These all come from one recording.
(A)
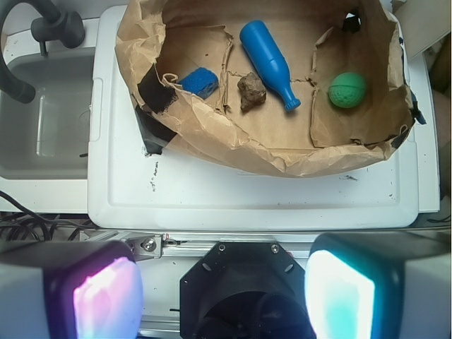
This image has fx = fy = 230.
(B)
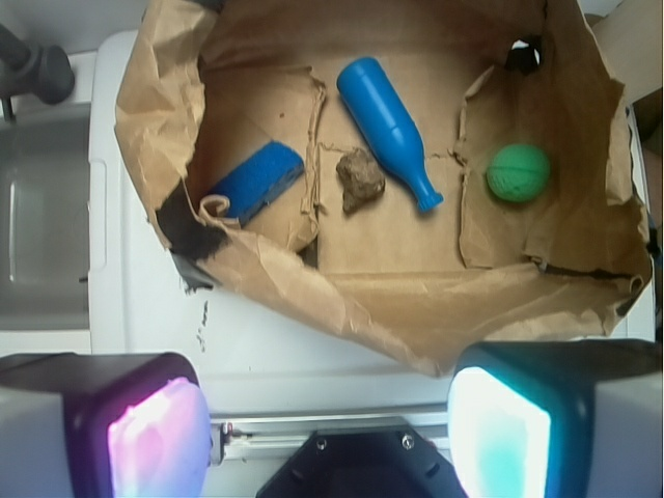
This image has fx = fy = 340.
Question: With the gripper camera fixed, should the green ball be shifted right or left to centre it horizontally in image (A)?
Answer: left

